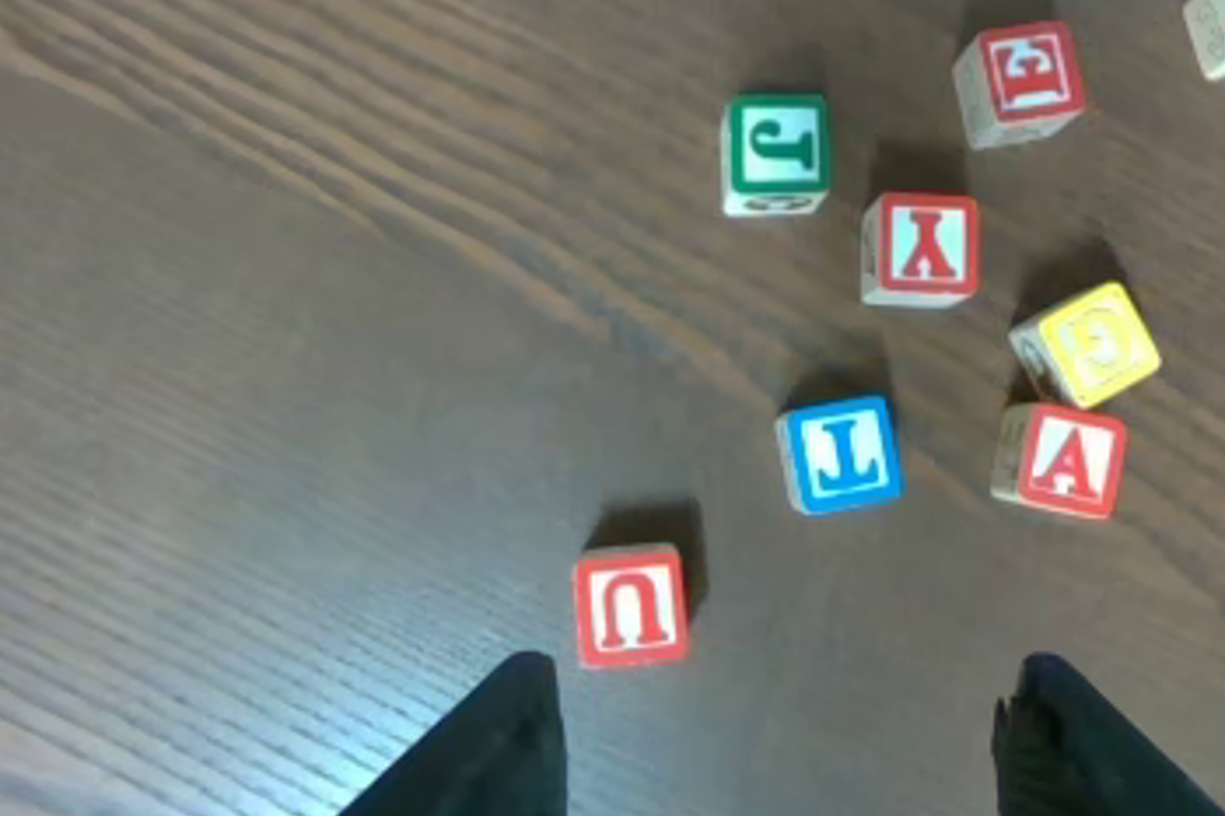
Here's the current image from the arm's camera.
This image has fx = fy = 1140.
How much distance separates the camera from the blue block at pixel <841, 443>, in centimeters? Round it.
Somewhere near 33 centimeters.
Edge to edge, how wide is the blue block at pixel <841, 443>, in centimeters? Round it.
Roughly 3 centimeters.
